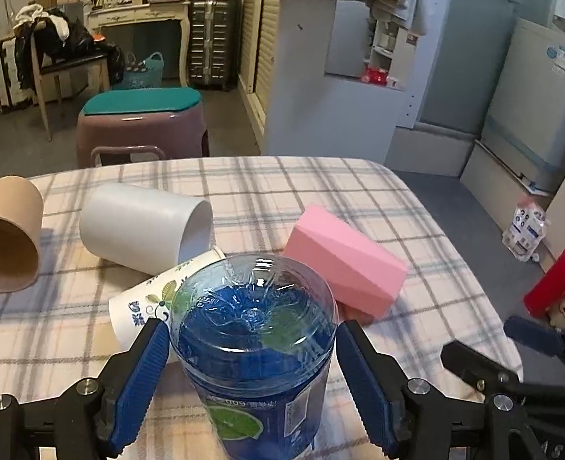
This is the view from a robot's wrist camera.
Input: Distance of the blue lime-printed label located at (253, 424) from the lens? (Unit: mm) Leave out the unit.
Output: 113
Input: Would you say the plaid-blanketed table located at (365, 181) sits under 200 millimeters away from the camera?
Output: no
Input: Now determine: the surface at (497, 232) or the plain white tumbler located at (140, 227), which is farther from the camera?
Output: surface at (497, 232)
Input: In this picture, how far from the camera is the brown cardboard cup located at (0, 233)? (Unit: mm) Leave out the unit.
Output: 231
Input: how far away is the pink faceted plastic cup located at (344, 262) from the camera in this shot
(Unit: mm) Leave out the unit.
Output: 230
